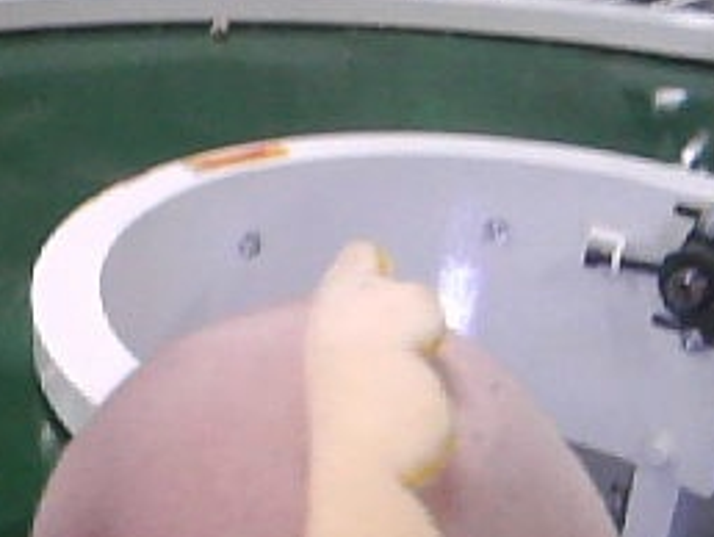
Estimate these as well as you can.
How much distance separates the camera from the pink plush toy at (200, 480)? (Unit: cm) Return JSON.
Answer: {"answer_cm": 11.2}
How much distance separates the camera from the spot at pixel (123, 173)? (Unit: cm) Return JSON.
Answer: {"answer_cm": 108.7}
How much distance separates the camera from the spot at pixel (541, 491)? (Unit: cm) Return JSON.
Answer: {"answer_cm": 12.3}
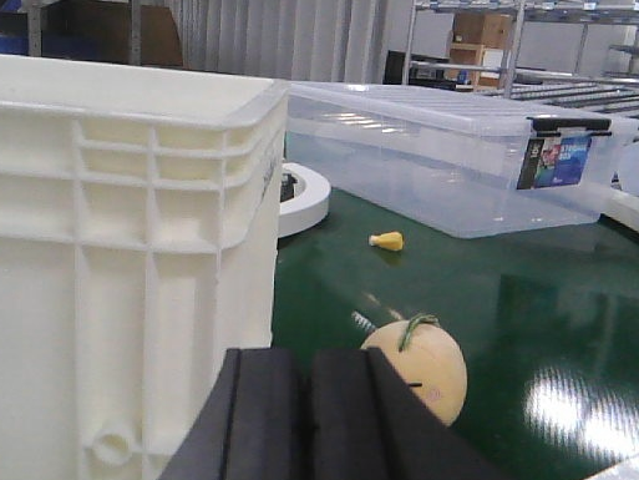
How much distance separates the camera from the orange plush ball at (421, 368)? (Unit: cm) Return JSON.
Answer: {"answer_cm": 39.8}
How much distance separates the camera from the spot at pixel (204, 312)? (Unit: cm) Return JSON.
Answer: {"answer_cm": 25.8}
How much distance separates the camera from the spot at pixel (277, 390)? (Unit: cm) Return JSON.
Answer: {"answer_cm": 10.0}
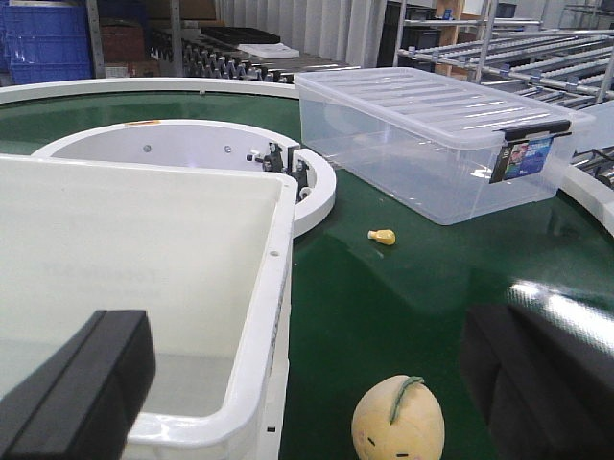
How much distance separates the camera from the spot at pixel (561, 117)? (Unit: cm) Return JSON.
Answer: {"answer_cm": 88.5}
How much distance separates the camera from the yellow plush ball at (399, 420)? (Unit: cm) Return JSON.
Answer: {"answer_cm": 38.6}
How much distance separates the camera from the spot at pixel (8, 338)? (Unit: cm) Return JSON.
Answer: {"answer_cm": 50.9}
